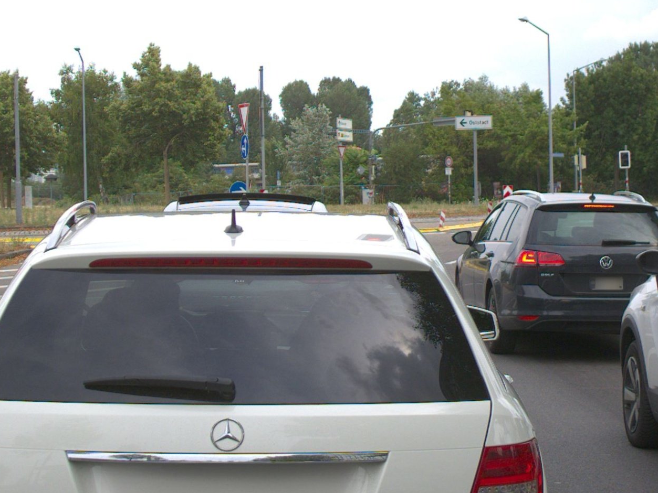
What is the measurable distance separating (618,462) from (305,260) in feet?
19.0

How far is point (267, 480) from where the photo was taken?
4267 millimetres

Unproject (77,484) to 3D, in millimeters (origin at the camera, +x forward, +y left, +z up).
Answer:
(4303, 601, -566)

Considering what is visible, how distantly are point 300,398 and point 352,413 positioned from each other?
0.14 m

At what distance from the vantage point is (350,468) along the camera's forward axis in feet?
14.1

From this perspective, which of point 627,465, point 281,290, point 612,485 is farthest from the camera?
point 627,465

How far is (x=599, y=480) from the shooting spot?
944 centimetres

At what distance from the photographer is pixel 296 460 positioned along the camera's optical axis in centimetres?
428

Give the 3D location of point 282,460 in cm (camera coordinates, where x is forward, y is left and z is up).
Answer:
(427, 11, -50)

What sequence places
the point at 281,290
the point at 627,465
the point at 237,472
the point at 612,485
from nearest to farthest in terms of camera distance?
the point at 237,472, the point at 281,290, the point at 612,485, the point at 627,465

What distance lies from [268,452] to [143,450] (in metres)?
0.30

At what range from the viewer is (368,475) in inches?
173

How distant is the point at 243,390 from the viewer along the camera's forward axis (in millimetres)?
4375

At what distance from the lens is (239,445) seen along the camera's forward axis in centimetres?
429

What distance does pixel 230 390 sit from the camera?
4.38 m

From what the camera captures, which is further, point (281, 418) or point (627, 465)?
point (627, 465)

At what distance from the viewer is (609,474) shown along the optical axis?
9686mm

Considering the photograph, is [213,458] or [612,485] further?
[612,485]

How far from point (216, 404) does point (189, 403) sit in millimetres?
68

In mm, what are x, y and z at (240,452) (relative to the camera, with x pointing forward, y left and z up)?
(4280, 210, -486)

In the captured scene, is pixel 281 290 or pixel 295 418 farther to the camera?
pixel 281 290

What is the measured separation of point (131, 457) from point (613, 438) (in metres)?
7.12

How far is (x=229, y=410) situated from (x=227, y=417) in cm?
5
